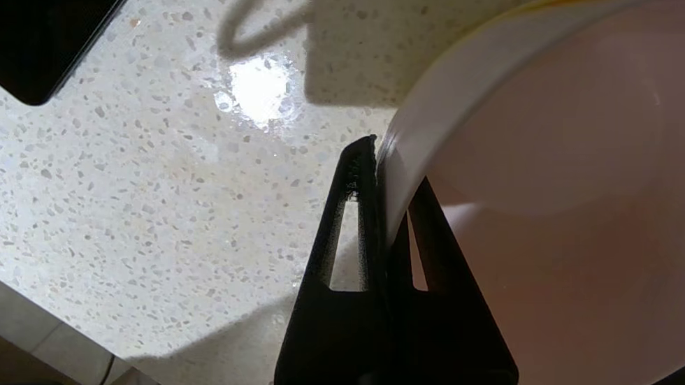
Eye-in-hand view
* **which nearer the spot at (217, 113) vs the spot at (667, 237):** the spot at (667, 237)
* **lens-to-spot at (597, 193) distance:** 171 mm
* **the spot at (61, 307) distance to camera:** 235 mm
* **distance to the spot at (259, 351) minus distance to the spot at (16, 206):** 39 mm
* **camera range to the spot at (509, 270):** 171 mm
